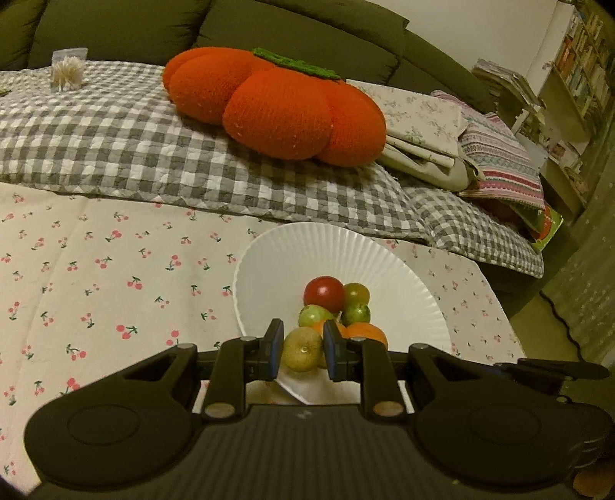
the depth at the yellow-green round fruit at column 302, row 349?
Answer: ~17.7 centimeters
Depth to point column 409, row 139, please.
Answer: ~52.9 centimeters
Based on this photo, what's the distance between the yellow-green round fruit at column 302, row 349 and point column 221, row 401?
Answer: ~11.7 centimeters
Point column 162, row 77: more than 50 centimeters from the lens or not? Write 1 for yes and 0 for no.
Answer: 0
Give me the depth of point column 183, row 176.
Answer: ~29.1 centimeters
Any idea how far point column 183, row 176 is from point column 315, row 182?
Answer: ~17.0 centimeters
From the camera, how far is point column 315, row 182?
Answer: ~37.1 centimeters
